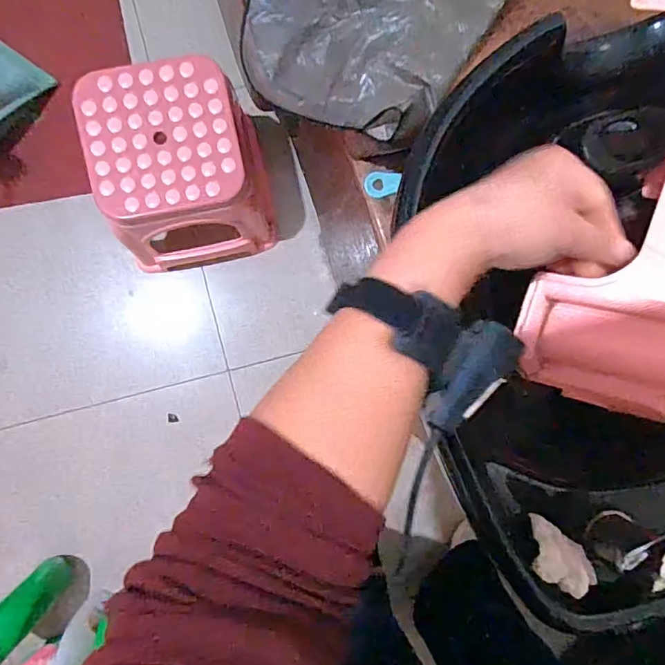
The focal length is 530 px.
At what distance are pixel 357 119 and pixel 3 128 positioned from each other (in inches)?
37.92

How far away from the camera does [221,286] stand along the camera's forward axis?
3.975 ft

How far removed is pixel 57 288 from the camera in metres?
1.259

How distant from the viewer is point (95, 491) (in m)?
1.452

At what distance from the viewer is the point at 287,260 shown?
125.3 centimetres

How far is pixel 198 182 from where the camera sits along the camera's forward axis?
86.8 cm

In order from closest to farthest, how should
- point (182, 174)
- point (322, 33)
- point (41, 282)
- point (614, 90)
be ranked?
point (614, 90) → point (322, 33) → point (182, 174) → point (41, 282)

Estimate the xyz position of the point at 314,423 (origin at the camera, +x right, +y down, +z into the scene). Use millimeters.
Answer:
(-8, 42, 244)

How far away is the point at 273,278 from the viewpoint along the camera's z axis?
1258mm

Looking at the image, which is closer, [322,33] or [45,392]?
[322,33]

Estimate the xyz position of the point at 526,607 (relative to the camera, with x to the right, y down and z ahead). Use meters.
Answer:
(0.157, 0.223, 0.427)

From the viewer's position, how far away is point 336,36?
0.562 meters

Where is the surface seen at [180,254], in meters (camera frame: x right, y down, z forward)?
(-0.327, -0.167, 1.127)

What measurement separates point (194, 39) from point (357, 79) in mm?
881

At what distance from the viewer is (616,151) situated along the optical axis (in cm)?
51.8

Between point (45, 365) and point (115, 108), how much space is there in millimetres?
729

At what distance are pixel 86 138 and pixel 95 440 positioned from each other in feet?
2.873

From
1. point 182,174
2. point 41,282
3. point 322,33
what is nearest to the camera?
point 322,33

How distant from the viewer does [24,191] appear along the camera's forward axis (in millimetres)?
1208

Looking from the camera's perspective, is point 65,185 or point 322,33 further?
point 65,185

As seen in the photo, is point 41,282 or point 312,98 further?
point 41,282

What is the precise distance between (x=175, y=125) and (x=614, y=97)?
0.647 meters

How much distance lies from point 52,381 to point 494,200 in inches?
52.90
